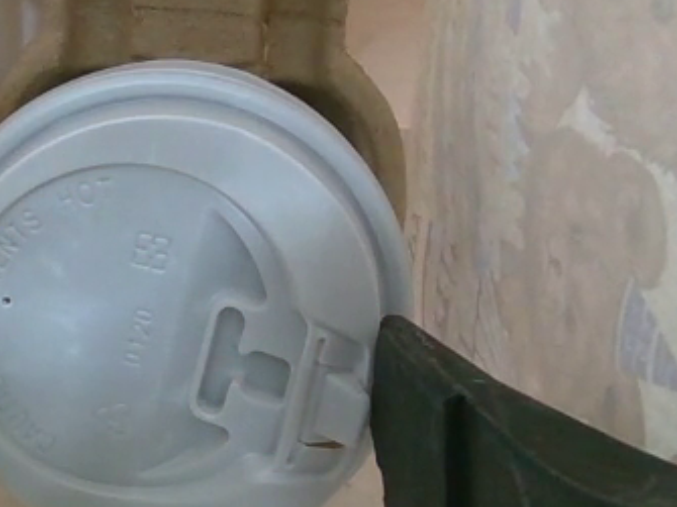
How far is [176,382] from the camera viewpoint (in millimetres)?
146

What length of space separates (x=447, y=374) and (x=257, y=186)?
1.90 inches

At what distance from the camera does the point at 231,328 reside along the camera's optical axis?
0.480 feet

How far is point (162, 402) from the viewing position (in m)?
0.147

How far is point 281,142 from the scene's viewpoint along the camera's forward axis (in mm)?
145

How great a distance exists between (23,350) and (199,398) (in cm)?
3.1

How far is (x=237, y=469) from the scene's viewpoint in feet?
0.489

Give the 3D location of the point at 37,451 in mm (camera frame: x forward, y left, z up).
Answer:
(146, 52, -35)

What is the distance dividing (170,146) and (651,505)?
0.308 feet

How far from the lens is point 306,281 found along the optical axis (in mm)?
146

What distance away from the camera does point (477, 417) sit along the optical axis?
0.100 meters

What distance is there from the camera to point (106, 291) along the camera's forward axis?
0.468 ft

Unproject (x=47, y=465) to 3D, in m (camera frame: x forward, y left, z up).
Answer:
(0.146, 0.051, -0.037)

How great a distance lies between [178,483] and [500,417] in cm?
7.1

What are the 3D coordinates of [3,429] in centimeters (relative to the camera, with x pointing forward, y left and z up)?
(14.4, 5.8, -3.1)

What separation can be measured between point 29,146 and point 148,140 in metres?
0.020

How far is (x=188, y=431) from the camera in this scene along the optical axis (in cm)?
14.8
